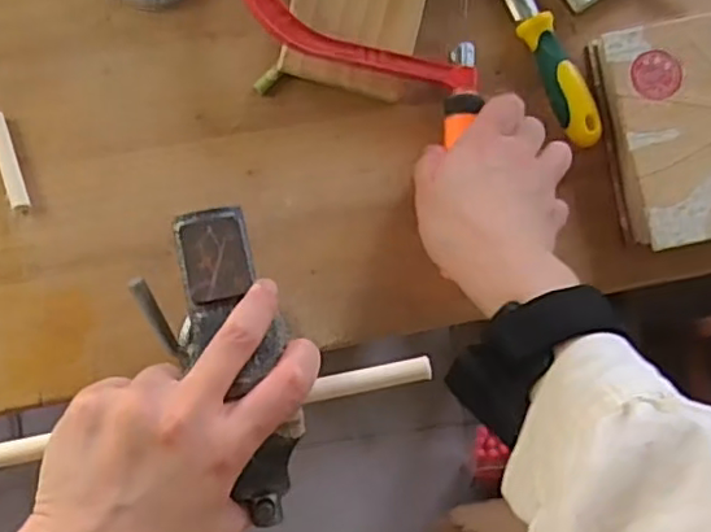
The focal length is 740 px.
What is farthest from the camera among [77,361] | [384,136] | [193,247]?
[384,136]

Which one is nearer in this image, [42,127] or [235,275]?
[235,275]

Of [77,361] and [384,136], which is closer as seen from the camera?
[77,361]

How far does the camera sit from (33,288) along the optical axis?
40.5 cm

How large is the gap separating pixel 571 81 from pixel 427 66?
85mm

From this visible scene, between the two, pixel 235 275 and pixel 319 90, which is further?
pixel 319 90

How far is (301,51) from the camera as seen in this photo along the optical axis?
416mm

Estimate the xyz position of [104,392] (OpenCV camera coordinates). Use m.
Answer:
(-0.103, 0.052, 0.297)

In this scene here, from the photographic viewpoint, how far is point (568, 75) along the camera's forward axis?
0.443 meters

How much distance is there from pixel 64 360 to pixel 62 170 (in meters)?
0.107

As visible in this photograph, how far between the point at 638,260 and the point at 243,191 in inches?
9.48

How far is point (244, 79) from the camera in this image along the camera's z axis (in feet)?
1.430

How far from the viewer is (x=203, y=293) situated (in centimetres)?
34.5

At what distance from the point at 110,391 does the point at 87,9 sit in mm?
246

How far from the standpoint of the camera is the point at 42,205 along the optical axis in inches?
16.22

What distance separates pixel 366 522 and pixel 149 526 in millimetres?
787

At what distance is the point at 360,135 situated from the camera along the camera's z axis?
0.443m

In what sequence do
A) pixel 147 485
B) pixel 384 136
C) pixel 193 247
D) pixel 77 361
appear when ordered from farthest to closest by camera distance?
pixel 384 136, pixel 77 361, pixel 193 247, pixel 147 485

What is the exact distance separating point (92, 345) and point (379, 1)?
0.254 metres

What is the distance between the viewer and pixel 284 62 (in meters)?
0.428

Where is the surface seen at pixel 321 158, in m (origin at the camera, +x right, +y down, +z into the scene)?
(-0.021, -0.063, 0.440)

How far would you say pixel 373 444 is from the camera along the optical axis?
1032 mm

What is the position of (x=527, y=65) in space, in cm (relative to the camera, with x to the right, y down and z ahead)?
(10.2, -11.9, 45.6)
